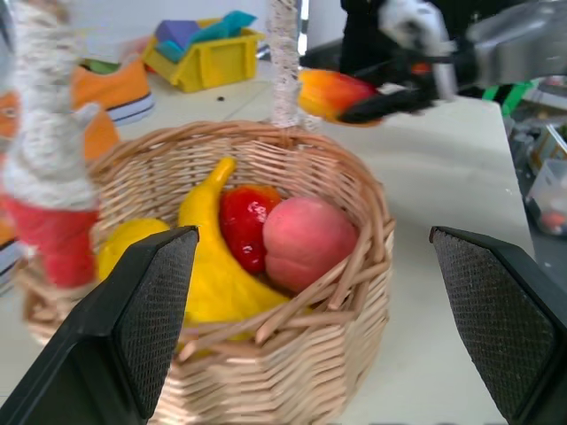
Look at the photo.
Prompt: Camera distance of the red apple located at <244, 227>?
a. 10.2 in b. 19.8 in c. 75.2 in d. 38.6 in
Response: a.

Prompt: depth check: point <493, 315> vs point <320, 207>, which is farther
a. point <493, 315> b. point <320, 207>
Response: b.

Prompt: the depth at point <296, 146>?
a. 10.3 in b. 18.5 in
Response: a.

